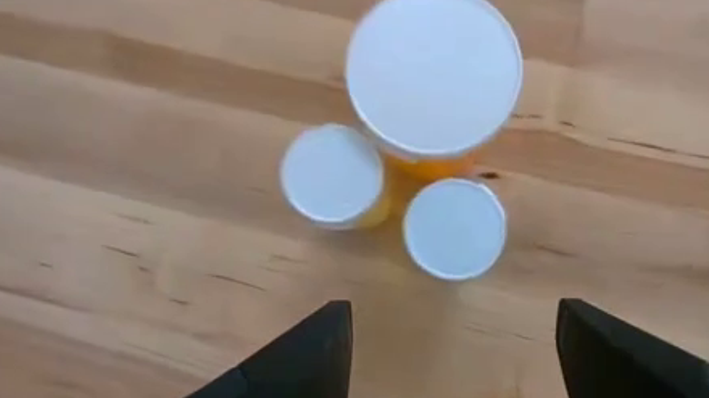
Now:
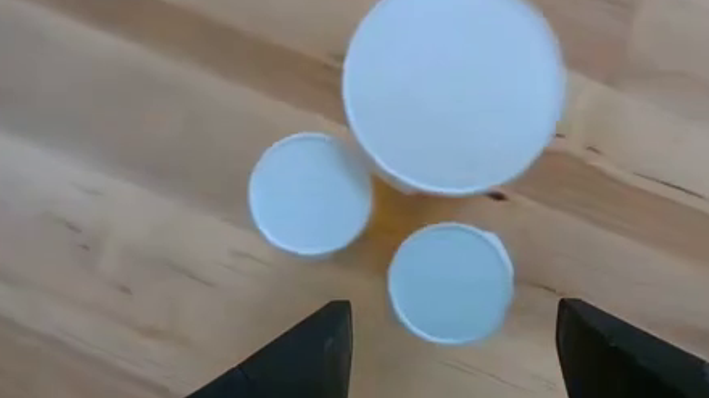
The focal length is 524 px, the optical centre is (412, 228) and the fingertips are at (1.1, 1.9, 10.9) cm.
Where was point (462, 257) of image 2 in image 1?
[463, 204]
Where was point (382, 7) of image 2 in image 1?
[368, 23]
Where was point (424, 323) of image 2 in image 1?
[439, 263]
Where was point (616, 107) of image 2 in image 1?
[581, 84]
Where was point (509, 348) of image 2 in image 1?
[525, 306]
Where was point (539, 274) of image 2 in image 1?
[540, 238]
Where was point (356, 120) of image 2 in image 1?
[361, 106]
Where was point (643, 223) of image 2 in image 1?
[624, 180]
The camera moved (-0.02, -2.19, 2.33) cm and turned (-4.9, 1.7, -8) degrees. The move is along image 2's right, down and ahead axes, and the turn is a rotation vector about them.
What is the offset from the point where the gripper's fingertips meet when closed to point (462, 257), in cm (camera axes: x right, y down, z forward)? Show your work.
Match in image 1: (463, 204)
Lens distortion: small
Corrected for the turn = (463, 204) rotated by (4.9, -1.7, 8) degrees = (454, 165)
Shift in y = 165 - 257 = -92 px
Pixels from centre = 165 - 228 = -63 px
Depth = (focal length · move down - pixels from centre · move ahead) / shift = (524 · (-2.19) - (-63) · 2.33) / (-92) = (-1147.56 - (-146.79)) / (-92) = -1000.77 / (-92) = 10.9 cm
Right of the camera = (x - centre x) · depth / focal length = (462 - 412) · 10.9 / 524 = 1.0 cm
Down from the camera = (y - centre y) · depth / focal length = (257 - 228) · 10.9 / 524 = 0.6 cm
From the fingertips = (right, down, depth) - fingertips = (1.0, 0.6, 10.9) - (1.1, 1.9, 10.9) = (-0.1, -1.3, 0.0) cm
Would the fingertips close on that exact spot? maybe
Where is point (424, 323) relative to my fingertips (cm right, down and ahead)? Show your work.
Match in image 1: (439, 263)
Lens distortion: small
Corrected for the turn = (439, 263) rotated by (4.9, -1.7, 8) degrees = (421, 221)
Shift in y = 221 - 323 = -102 px
Pixels from centre = 221 - 228 = -7 px
Depth = (focal length · move down - pixels from centre · move ahead) / shift = (524 · (-2.19) - (-7) · 2.33) / (-102) = (-1147.56 - (-16.31)) / (-102) = -1131.25 / (-102) = 11.1 cm
Right of the camera = (x - centre x) · depth / focal length = (424 - 412) · 11.1 / 524 = 0.3 cm
Down from the camera = (y - centre y) · depth / focal length = (323 - 228) · 11.1 / 524 = 2.0 cm
From the fingertips = (right, down, depth) - fingertips = (0.3, 2.0, 11.1) - (1.1, 1.9, 10.9) = (-0.8, 0.1, 0.2) cm
Would the fingertips close on that exact spot? yes
